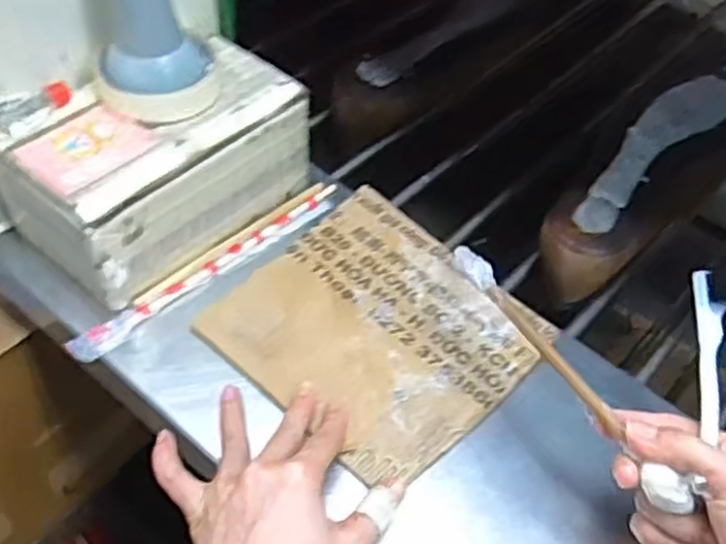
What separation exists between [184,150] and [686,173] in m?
0.457

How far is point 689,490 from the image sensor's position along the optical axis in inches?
13.75

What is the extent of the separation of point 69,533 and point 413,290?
0.579m

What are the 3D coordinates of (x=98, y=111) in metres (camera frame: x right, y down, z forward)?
(-0.182, -0.109, 0.533)

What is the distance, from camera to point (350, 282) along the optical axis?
539 millimetres

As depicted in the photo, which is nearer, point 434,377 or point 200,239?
point 434,377

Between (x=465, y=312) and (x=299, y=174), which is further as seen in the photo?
(x=299, y=174)

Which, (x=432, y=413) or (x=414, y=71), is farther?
(x=414, y=71)

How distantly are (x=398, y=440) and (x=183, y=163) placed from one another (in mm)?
230

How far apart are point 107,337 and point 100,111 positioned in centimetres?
15.8

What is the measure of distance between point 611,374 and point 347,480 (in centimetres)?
20.2

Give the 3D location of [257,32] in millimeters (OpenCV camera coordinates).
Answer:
(-135, -307, 997)

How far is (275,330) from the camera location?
20.20 inches

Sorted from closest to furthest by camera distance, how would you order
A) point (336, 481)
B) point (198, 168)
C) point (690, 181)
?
point (336, 481)
point (198, 168)
point (690, 181)

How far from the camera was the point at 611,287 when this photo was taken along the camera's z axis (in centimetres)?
61.7

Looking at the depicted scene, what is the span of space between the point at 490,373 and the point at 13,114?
0.363 m

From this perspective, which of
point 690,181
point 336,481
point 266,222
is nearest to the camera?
point 336,481

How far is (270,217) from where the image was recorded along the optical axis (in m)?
0.587

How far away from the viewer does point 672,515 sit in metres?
0.363

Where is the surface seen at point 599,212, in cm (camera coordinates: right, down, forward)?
(19.1, -4.7, 59.8)

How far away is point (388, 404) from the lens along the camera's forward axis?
1.554ft

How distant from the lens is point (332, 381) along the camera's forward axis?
48.5 cm

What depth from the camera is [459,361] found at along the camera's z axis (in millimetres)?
497
